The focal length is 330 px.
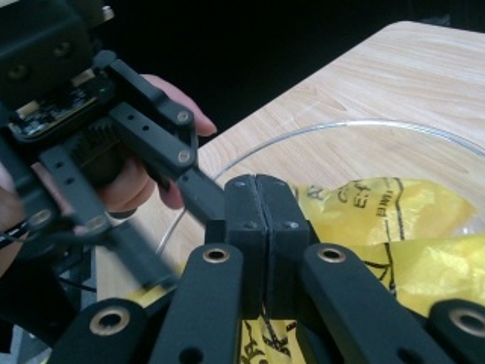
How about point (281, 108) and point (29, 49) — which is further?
point (281, 108)

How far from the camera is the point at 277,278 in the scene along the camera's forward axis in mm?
80

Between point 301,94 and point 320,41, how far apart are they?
0.74 meters

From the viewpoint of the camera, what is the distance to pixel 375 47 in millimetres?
519

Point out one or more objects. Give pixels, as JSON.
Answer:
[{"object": "clear glass bowl", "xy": [435, 143]}]

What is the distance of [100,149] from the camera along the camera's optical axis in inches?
6.28

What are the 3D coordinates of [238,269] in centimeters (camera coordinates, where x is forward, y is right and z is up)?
(6.7, -0.1, -1.8)

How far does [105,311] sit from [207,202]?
7.3 centimetres

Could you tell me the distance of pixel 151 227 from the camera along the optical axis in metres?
0.45

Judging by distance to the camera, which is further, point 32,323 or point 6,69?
point 32,323

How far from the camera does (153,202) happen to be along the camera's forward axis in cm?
48.9

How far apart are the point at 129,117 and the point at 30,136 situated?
0.04m

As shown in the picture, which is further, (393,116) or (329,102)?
(329,102)

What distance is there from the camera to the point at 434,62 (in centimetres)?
43.6

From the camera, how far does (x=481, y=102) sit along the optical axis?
361mm

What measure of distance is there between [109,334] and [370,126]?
1.328ft

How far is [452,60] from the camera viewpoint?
0.43 metres

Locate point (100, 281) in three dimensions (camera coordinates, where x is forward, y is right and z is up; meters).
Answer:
(0.420, -0.185, -0.130)
